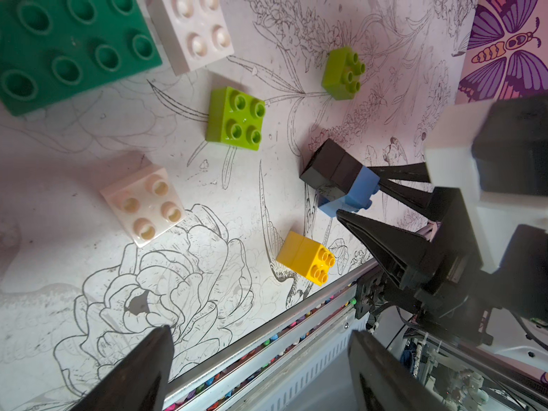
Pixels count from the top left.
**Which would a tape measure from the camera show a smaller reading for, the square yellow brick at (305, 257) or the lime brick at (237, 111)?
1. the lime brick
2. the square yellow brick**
1

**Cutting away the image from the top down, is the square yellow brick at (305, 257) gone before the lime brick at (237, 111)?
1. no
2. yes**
1

